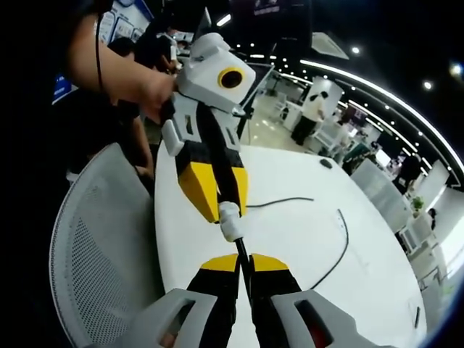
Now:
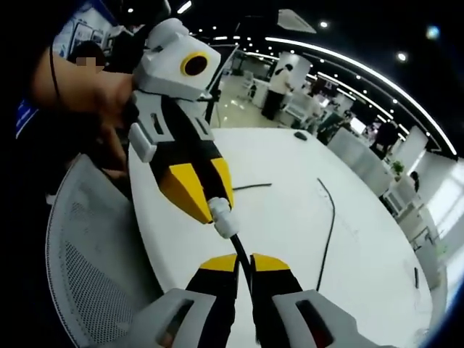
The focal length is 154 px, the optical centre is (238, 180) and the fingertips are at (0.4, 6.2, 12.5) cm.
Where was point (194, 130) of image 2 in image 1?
[222, 138]
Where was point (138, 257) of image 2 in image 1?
[148, 256]
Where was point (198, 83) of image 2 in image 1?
[232, 96]
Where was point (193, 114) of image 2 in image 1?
[224, 124]
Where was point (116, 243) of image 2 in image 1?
[129, 235]
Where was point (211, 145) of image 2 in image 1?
[235, 154]
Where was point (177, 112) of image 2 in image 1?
[210, 118]
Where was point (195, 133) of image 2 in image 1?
[222, 140]
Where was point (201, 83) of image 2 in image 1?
[235, 97]
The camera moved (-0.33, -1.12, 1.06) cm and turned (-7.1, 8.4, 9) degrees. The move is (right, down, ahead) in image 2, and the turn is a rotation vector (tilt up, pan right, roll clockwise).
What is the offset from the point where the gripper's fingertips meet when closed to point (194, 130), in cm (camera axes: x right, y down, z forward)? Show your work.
Match in image 1: (222, 138)
Lens distortion: too large to triangulate
Depth by eye ≈ 13.1 cm
Right of the camera ≈ -4.0 cm
Down from the camera ≈ -4.5 cm
From the fingertips = (right, down, depth) − fingertips = (-4.0, -4.5, 13.1) − (0.4, 6.2, 12.5) = (-4.4, -10.7, 0.6) cm
Between the fingers? no
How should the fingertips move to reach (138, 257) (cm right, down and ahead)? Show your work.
Match in image 1: (148, 256)
Lens distortion: too large to triangulate
Depth by eye ≈ 22.5 cm
Right of the camera ≈ -19.6 cm
Down from the camera ≈ 15.2 cm
From the fingertips = (right, down, depth) − fingertips = (-19.6, 15.2, 22.5) − (0.4, 6.2, 12.5) = (-20.0, 9.0, 10.0) cm
Between the fingers? no
